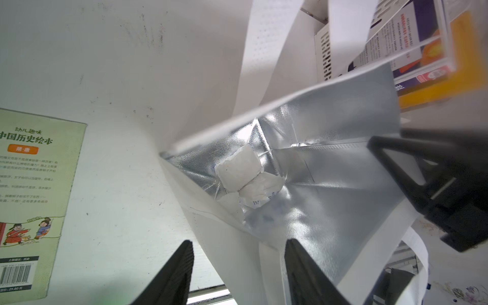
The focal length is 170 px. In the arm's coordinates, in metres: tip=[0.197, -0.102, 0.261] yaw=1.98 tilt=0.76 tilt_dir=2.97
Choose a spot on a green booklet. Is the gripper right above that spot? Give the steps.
Green booklet: pixel (39, 141)
Where the gripper would land: (179, 198)
Offset right in the image ≈ -0.194 m
Offset up in the image ≈ 0.085 m
Image right, in the arm's axes = (cos(yaw), sin(yaw)) = (cos(1.98), sin(1.98)) = (-0.398, 0.917)
Image up, in the arm's axes = (-sin(yaw), cos(yaw)) = (-0.917, -0.398)
Move = offset right · image right + offset up · image up = -0.194 · (-0.398, 0.917) + 0.085 · (-0.917, -0.398) = (-0.001, -0.212) m
New position = tip + move = (0.197, -0.102) + (-0.001, -0.212) = (0.196, -0.314) m
Length of the move = √((-0.001)² + (-0.212)²) = 0.212 m
Lined up (within 0.02 m)? 0.212 ≥ 0.02, so no
